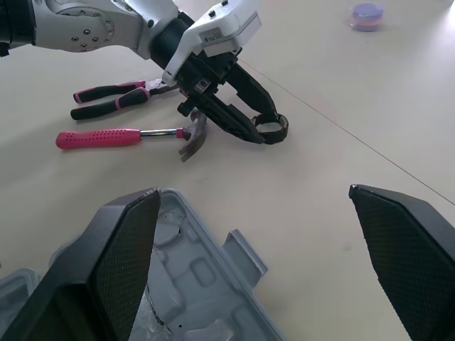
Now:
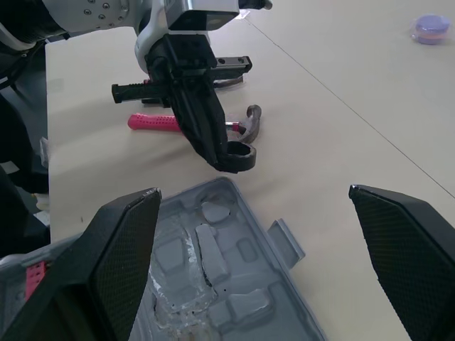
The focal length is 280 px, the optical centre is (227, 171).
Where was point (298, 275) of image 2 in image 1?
[264, 292]
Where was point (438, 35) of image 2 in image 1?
[375, 21]
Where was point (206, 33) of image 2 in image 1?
moved
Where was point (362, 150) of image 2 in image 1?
[317, 142]
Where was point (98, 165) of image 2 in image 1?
[22, 196]
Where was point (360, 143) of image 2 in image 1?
[315, 135]
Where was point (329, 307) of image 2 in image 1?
[304, 325]
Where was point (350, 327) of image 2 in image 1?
out of view
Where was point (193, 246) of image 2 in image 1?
hidden
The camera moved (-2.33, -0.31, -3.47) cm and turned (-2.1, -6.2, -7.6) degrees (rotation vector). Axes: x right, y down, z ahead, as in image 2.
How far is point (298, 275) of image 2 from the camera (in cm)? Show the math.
Match in image 1: (264, 292)
Lens distortion: small
With the camera's turn undone = (264, 292) rotated by (2.1, 6.2, 7.6) degrees = (279, 288)
Parallax in x = 279 - 298 = -19 px
Pixels from centre = 279 - 227 = 52 px
Depth = (focal length · move right - pixels from centre · move ahead) / parallax = (280 · (-2.33) - 52 · (-3.47)) / (-19) = (-652.4 - (-180.44)) / (-19) = -471.96 / (-19) = 24.8 cm
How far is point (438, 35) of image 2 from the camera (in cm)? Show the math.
Match in image 1: (375, 21)
Lens distortion: small
With the camera's turn undone = (375, 21) rotated by (2.1, 6.2, 7.6) degrees = (441, 21)
Parallax in y = 21 - 35 = -14 px
Pixels from centre = 21 - 171 = -150 px
Depth = (focal length · move down - pixels from centre · move ahead) / parallax = (280 · (-0.31) - (-150) · (-3.47)) / (-14) = (-86.8 - 520.5) / (-14) = -607.3 / (-14) = 43.4 cm
